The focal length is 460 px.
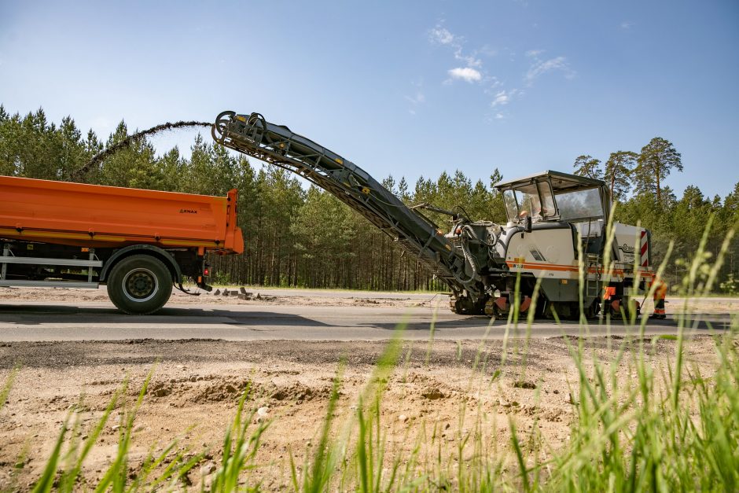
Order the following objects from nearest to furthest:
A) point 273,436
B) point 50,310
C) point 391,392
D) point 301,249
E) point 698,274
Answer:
point 698,274, point 273,436, point 391,392, point 50,310, point 301,249

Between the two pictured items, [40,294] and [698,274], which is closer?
[698,274]

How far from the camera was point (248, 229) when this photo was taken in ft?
135

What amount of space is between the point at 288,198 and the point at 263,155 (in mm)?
37400

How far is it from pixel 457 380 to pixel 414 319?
6.01 meters

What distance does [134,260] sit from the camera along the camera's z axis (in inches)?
328

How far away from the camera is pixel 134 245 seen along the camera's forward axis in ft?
27.9

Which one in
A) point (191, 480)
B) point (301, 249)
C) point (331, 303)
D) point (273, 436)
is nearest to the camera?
point (191, 480)

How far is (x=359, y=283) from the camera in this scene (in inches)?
2051

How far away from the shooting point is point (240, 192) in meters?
40.3

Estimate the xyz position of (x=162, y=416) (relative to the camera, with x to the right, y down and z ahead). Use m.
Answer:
(-1.20, 0.98, 2.66)

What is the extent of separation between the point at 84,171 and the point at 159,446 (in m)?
10.4

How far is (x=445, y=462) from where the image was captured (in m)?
2.07

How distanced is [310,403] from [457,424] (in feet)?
3.17

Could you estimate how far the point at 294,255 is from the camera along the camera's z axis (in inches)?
1853

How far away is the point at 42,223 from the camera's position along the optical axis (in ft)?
26.5

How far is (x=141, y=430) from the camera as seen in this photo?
7.94 ft

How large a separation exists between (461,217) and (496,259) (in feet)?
4.51

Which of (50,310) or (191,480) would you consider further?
(50,310)

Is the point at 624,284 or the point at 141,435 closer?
the point at 141,435

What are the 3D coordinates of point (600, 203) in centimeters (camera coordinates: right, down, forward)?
(532, -100, 1059)

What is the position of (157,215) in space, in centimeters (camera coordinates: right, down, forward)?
(-400, -59, 866)

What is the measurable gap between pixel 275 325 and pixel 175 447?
5573mm
